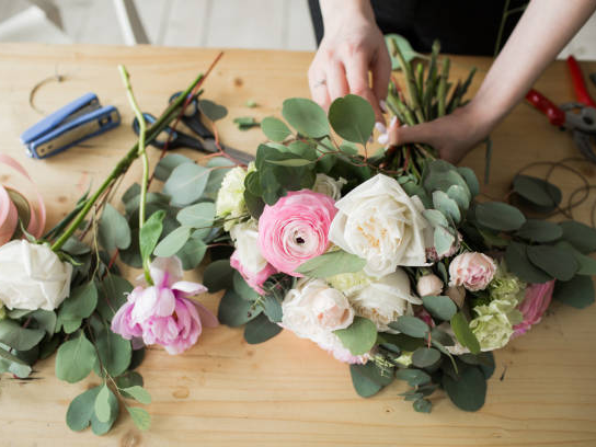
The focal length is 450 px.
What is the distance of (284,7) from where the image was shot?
2083 millimetres

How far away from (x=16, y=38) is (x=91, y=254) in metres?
0.98

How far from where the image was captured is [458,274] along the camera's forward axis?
50cm

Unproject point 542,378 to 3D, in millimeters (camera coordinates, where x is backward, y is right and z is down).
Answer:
(-674, 359, 228)

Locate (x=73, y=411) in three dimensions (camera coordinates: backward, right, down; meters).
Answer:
(-0.60, -0.30, 0.25)

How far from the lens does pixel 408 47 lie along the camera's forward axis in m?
0.96

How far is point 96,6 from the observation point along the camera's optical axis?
197cm

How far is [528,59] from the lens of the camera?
2.44 feet

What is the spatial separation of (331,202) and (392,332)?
7.5 inches

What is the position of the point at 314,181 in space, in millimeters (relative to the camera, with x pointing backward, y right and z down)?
(-543, 20, -51)

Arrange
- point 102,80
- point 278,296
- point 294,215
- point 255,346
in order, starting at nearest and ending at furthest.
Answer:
point 294,215
point 278,296
point 255,346
point 102,80

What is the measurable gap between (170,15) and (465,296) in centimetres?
194

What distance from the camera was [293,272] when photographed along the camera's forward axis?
19.8 inches

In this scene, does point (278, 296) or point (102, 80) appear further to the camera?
point (102, 80)

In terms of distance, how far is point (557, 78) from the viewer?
0.97 metres

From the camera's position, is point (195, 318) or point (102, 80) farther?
point (102, 80)

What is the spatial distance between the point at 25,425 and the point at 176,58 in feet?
2.33

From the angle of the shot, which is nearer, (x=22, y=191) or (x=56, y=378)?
(x=56, y=378)

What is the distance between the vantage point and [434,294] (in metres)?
0.52

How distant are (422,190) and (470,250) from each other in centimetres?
9

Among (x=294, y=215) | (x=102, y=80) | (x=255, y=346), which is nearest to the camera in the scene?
(x=294, y=215)

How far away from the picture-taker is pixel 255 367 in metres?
0.66

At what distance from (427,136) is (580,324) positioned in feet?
1.24
